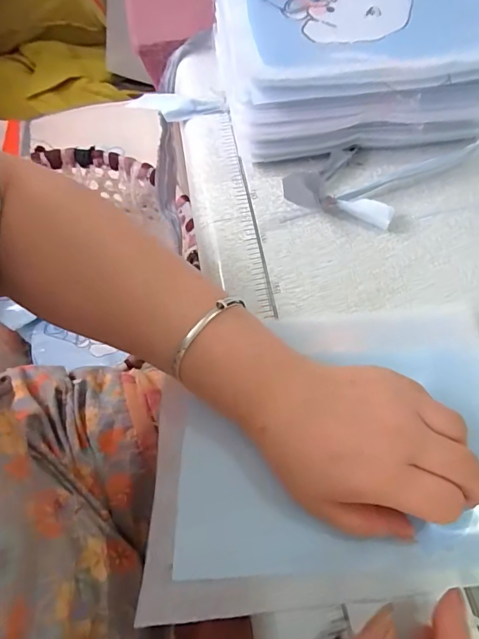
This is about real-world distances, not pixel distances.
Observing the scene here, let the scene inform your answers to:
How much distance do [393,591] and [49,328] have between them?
26.07 inches

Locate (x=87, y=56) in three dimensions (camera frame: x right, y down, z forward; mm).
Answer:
(-482, -846, 1371)

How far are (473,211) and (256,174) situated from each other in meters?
0.201

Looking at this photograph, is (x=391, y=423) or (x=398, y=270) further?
(x=398, y=270)

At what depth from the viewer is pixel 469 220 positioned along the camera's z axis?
348mm

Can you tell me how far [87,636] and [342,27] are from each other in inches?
19.66

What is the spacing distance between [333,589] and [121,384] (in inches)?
11.09

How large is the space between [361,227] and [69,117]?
1080 millimetres

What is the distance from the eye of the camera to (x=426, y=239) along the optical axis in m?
0.343

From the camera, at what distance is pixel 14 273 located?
263 millimetres

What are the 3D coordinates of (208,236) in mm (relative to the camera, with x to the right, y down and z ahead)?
(-25, -72, 360)

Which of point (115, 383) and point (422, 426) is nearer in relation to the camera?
point (422, 426)

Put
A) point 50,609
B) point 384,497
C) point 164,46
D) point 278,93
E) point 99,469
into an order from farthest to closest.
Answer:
point 164,46 → point 99,469 → point 278,93 → point 50,609 → point 384,497

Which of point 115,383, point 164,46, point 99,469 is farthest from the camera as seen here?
point 164,46

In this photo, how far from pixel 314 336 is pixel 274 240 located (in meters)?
0.098

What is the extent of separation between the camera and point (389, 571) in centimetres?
22.5

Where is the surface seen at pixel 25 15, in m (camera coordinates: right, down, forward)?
(-0.652, -0.940, 1.334)

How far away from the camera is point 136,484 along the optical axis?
0.386 meters

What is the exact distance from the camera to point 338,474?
214 mm

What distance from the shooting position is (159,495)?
0.261 metres

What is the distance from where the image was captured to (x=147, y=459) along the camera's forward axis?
0.386m

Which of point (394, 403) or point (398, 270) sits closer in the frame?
point (394, 403)

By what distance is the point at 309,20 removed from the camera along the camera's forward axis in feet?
1.095
